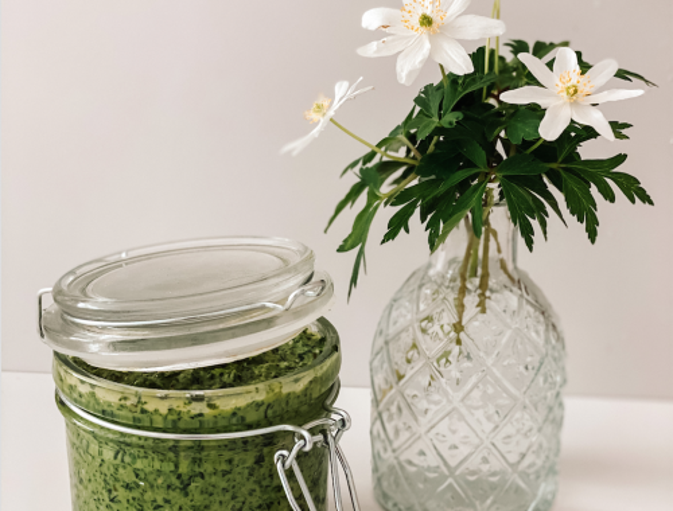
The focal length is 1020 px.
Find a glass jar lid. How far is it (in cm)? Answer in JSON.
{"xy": [185, 304], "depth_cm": 32.1}
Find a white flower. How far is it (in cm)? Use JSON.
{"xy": [568, 93], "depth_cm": 32.3}
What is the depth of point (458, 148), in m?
0.34
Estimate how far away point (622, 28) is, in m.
0.46
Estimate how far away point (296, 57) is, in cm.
47.5
